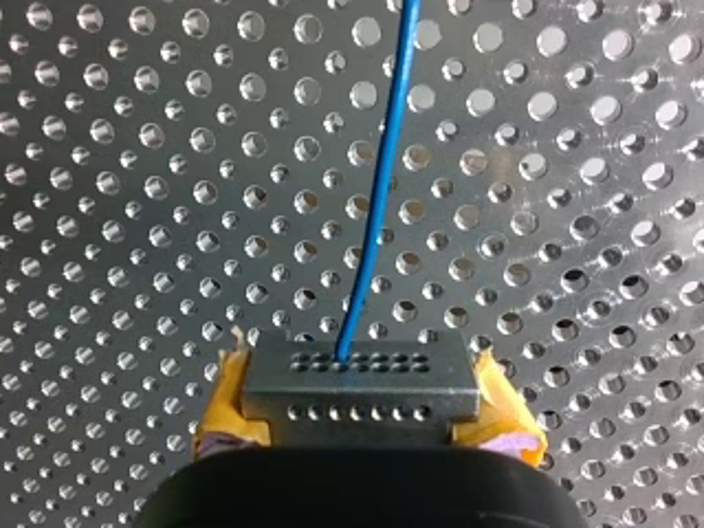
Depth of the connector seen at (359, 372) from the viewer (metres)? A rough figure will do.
Approx. 0.12 m
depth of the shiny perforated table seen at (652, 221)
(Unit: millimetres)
Approx. 228 mm
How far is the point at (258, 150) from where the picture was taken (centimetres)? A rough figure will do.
Approx. 25 cm
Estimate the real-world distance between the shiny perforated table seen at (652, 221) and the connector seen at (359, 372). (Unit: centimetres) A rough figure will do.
Approx. 15 cm
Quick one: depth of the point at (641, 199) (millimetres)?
Approx. 226 mm
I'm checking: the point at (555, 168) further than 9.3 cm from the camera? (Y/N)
Y
